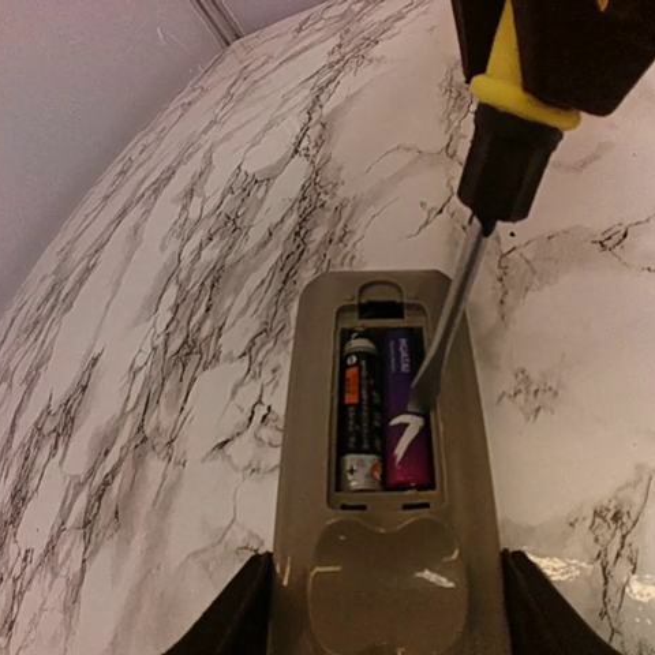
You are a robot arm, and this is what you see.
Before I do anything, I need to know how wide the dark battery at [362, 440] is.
Maybe 10 millimetres.
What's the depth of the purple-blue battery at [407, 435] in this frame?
I'd estimate 100 millimetres.
